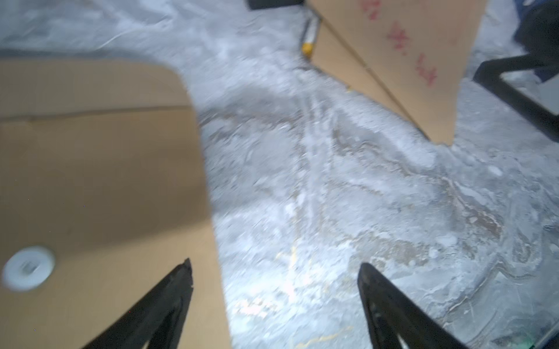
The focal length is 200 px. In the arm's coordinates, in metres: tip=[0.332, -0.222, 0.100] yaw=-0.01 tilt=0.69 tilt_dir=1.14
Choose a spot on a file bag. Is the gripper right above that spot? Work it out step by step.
File bag: at (99, 181)
Spot straight below the gripper: (245, 239)
Offset right in the picture: about -0.110 m
Offset up in the picture: about 0.046 m
Picture right, in the arm's axes = (cos(yaw), sin(yaw)) = (cos(-0.01), sin(-0.01)) = (1.000, -0.010)
Picture up, in the arm's axes = (-sin(yaw), cos(yaw)) = (0.010, 1.000)
Move = offset right * picture right + offset up * picture up = -0.110 * (1.000, -0.010) + 0.046 * (0.010, 1.000) = (-0.110, 0.047) m
Goal = tip + move = (0.332, -0.222) + (-0.110, 0.047) = (0.222, -0.175) m
Length of the move = sqrt((-0.110)^2 + 0.047^2) = 0.120 m
Lined up (within 0.02 m)? 0.120 >= 0.02, so no
